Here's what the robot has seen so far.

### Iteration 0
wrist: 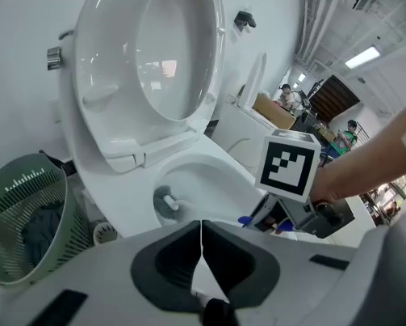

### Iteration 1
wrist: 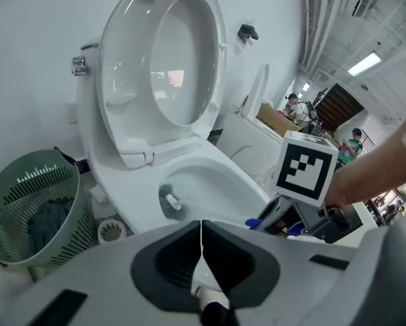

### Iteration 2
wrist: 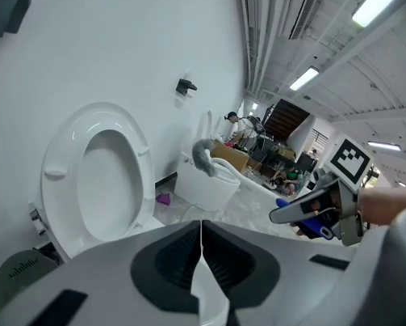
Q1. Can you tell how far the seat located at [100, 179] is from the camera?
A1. 28.6 cm

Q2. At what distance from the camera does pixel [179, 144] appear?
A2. 141.2 cm

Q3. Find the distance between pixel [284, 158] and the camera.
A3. 359.3 cm

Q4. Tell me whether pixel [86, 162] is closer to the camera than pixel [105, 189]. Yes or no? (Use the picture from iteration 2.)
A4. Yes

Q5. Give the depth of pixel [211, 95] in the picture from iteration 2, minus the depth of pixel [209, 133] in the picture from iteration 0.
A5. 22.9 cm

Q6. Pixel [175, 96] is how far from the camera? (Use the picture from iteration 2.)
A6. 93.3 cm

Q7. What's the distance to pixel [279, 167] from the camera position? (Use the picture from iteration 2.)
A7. 375.3 cm

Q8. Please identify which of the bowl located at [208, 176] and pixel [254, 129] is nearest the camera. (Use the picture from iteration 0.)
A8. The bowl located at [208, 176]

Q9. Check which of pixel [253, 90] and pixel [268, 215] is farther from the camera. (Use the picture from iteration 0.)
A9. Pixel [253, 90]

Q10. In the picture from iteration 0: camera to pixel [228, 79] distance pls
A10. 108.6 cm

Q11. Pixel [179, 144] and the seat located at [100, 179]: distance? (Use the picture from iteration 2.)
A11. 115.7 cm

